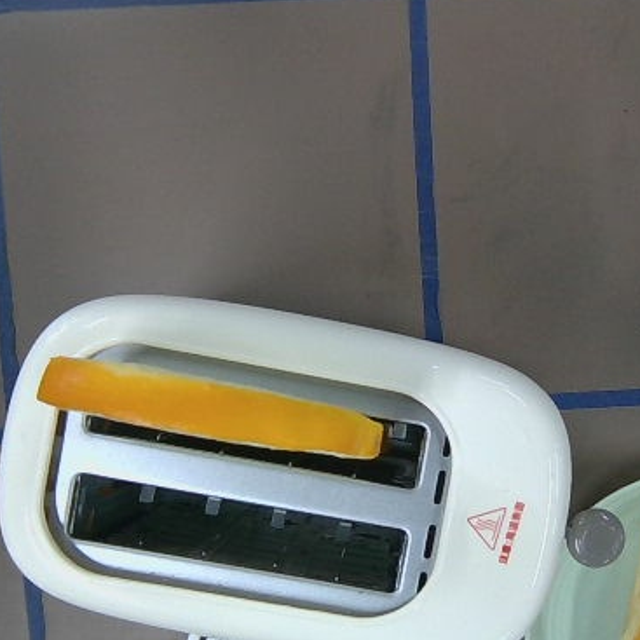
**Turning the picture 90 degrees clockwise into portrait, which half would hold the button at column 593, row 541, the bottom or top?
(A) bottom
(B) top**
A

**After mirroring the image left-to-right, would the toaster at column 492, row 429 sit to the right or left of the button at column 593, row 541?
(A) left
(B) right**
B

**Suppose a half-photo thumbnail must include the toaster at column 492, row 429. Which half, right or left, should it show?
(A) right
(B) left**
A

